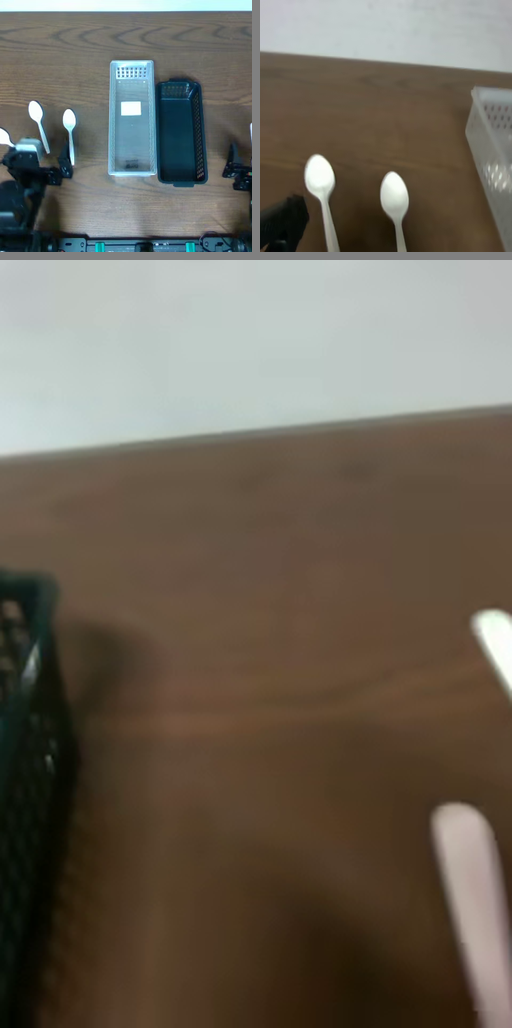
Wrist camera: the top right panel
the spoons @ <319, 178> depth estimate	32.5cm.
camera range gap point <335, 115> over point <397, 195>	12.9cm.
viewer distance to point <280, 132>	39.9cm.
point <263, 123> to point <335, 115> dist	12.0cm.
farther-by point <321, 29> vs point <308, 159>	19.7cm.
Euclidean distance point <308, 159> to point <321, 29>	34.4cm.
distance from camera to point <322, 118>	42.9cm.
